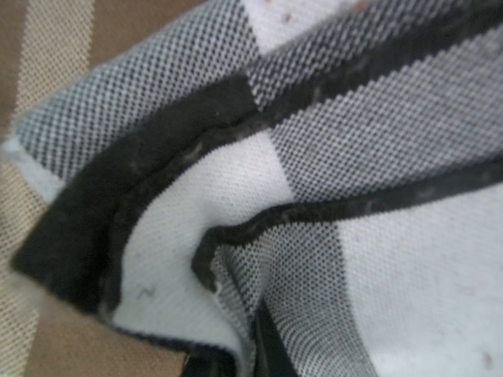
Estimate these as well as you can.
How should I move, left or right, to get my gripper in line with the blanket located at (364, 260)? right
